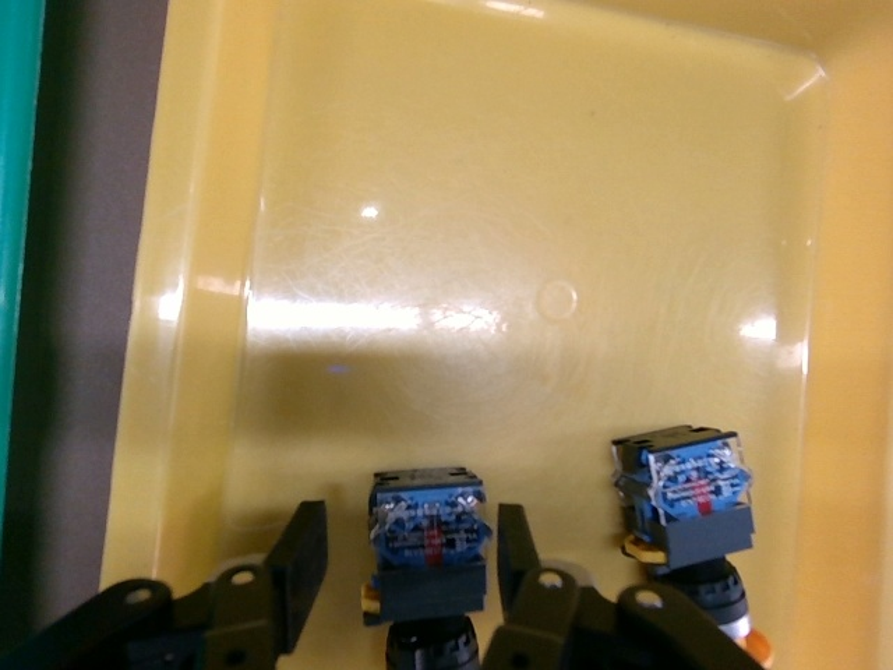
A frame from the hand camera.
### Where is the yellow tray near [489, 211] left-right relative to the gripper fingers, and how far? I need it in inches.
right 1.0 in

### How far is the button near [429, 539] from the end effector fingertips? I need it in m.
0.005 m

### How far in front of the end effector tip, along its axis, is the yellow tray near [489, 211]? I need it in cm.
4.2 cm

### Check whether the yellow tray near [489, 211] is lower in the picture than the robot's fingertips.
no

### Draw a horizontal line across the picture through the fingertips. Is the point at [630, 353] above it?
yes

